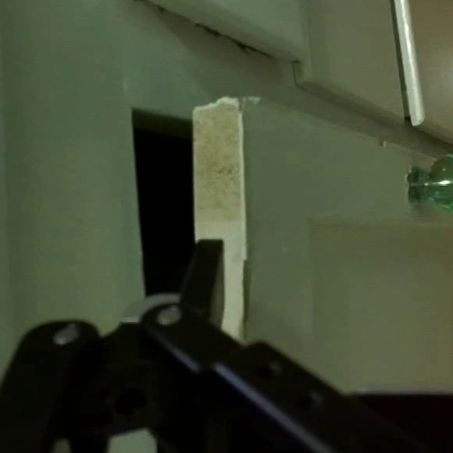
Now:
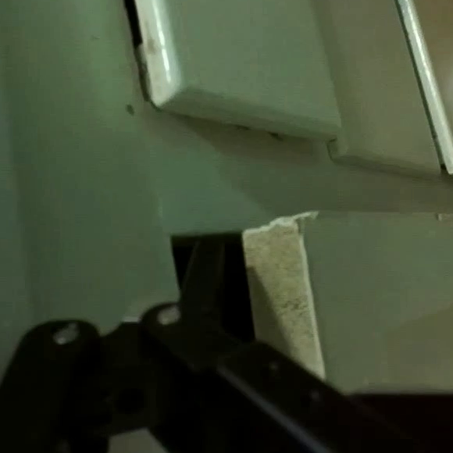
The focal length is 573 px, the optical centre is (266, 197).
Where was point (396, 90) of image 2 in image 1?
[370, 36]
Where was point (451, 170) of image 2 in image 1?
[415, 122]
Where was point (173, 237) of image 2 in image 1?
[134, 111]
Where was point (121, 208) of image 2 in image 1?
[89, 73]
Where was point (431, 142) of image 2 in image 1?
[399, 92]
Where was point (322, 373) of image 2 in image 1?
[243, 227]
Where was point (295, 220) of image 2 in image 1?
[238, 100]
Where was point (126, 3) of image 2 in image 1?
out of view
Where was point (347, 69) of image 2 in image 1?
[322, 4]
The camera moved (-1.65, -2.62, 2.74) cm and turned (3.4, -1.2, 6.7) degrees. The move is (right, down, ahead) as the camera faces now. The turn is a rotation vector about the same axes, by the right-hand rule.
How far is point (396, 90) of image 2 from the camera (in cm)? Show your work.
Same point in image 1: (370, 36)
Lens distortion: small
With the camera's turn undone = (370, 36) rotated by (-3.4, 1.2, -6.7) degrees = (363, 60)
Parallax in x = 363 - 396 = -33 px
Pixels from centre = 363 - 266 = 97 px
Depth = (focal length * move right - pixels from centre * move ahead) / parallax = (573 * (-1.65) - 97 * 2.74) / (-33) = (-945.45 - 265.78) / (-33) = -1211.23 / (-33) = 36.7 cm
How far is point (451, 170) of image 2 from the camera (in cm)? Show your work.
Same point in image 1: (415, 122)
Lens distortion: small
With the camera's turn undone = (415, 122) rotated by (-3.4, 1.2, -6.7) degrees = (419, 138)
Parallax in x = 419 - 451 = -32 px
Pixels from centre = 419 - 266 = 153 px
Depth = (focal length * move right - pixels from centre * move ahead) / parallax = (573 * (-1.65) - 153 * 2.74) / (-32) = (-945.45 - 419.22) / (-32) = -1364.67 / (-32) = 42.6 cm
